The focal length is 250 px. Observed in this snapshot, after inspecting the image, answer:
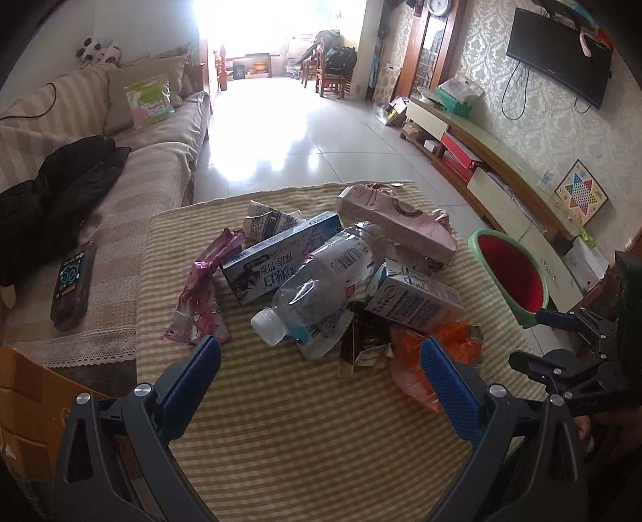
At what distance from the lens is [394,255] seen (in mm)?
276

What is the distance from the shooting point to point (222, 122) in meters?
1.69

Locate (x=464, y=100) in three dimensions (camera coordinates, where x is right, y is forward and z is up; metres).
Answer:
(1.073, 1.286, 1.269)

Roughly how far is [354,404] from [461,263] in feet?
0.93

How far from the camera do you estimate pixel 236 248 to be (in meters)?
0.27

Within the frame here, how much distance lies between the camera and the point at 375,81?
2299 mm

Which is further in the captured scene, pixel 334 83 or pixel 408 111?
pixel 334 83

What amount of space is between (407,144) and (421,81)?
0.78 metres

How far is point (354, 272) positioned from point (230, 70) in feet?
14.73

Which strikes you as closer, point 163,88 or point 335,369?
point 335,369

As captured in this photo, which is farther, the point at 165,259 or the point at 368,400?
the point at 165,259

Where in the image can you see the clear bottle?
(317, 281)

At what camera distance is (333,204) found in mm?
411

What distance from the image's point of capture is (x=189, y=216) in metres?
0.36

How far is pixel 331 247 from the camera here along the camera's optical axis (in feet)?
0.80

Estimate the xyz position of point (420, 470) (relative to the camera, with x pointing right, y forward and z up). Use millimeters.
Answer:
(105, 181, -210)

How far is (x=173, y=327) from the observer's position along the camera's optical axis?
0.703ft

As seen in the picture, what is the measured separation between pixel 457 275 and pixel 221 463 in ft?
1.32
